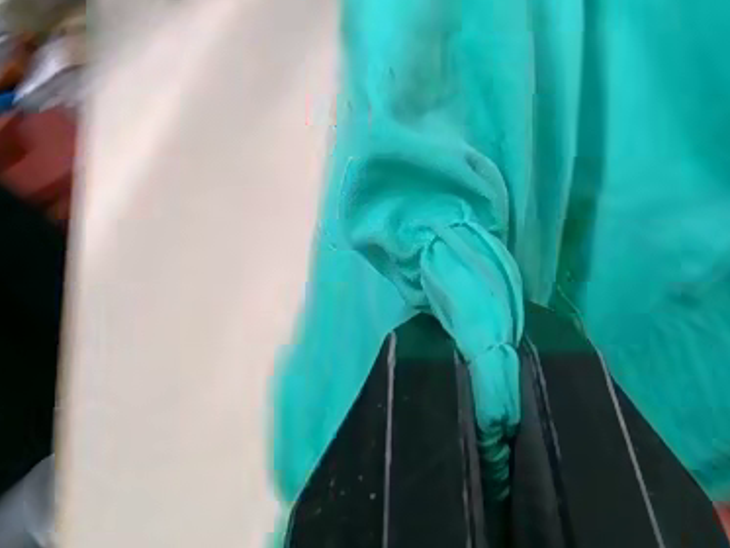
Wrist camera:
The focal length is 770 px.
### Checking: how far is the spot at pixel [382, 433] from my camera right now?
roughly 69 mm

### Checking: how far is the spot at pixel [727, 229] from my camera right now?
roughly 126 mm

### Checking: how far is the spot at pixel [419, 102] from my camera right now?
roughly 108 mm

